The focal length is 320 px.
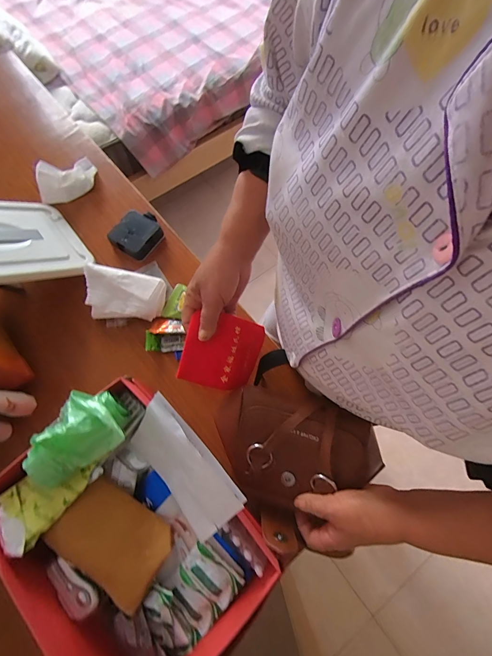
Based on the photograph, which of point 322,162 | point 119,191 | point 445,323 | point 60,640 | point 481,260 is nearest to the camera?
point 481,260

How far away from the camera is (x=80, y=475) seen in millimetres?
368

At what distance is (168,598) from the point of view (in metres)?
0.34

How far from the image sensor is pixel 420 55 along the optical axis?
148mm

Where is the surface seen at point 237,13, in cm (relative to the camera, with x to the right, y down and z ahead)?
(-3.5, -126.2, 129.9)

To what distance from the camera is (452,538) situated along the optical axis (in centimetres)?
29.2

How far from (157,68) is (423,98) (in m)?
1.40

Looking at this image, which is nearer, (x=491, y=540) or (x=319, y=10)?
(x=319, y=10)

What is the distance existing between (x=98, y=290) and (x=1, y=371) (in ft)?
0.56

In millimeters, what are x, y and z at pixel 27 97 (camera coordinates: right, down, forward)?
(-511, -540, 755)

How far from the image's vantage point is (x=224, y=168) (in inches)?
56.74

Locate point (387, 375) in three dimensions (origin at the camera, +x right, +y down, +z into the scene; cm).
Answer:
(10.4, 3.5, 23.4)

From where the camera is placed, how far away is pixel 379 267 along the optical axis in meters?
0.20

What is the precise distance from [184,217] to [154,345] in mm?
1125

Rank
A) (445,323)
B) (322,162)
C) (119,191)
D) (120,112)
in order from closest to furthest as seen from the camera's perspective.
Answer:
1. (445,323)
2. (322,162)
3. (119,191)
4. (120,112)

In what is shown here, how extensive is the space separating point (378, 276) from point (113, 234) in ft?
1.60

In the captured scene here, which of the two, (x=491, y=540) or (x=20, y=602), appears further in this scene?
(x=20, y=602)

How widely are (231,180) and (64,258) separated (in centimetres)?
115.9

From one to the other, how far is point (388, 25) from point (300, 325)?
21.5 cm

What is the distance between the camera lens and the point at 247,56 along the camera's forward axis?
47.58 inches

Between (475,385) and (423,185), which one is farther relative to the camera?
(475,385)

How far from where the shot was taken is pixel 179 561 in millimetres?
368

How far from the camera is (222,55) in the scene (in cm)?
121.5
